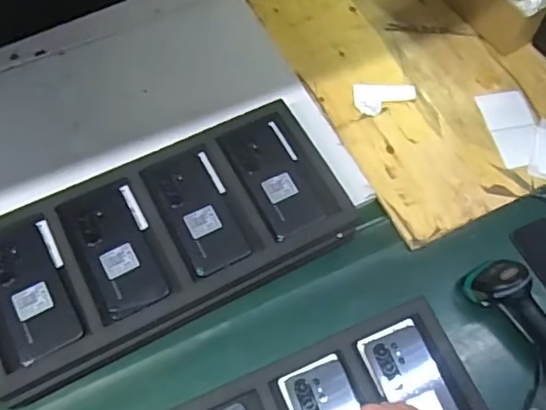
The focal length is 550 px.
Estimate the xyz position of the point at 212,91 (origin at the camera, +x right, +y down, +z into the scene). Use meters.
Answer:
(-0.097, -0.182, 0.881)

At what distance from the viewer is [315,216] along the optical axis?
74.7cm

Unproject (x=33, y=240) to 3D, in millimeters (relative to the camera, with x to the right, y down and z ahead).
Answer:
(-311, 46, 712)

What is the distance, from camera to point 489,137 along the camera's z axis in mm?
877

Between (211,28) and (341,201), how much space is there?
416 mm

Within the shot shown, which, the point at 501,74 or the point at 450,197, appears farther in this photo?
the point at 501,74

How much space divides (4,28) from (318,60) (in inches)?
20.26

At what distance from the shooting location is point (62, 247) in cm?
70.8

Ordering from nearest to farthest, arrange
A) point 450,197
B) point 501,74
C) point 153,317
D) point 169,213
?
point 153,317, point 169,213, point 450,197, point 501,74

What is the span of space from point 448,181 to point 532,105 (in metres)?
0.23

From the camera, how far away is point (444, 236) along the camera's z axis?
79.8 centimetres

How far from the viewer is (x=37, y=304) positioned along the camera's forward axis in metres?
0.67

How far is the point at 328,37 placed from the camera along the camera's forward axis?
0.98 m

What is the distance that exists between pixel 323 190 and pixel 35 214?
0.39 metres

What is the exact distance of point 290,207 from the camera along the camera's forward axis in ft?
2.46

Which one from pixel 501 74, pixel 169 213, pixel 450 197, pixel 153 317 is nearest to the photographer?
pixel 153 317

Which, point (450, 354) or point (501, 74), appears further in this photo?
point (501, 74)

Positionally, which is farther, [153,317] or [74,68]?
[74,68]

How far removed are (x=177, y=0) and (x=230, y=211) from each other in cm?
45.9

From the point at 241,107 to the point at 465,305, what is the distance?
0.45 meters

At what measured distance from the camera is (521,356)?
29.32 inches

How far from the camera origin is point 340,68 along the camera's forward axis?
951mm

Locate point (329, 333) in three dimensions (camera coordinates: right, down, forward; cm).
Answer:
(7.5, 17.0, 72.7)
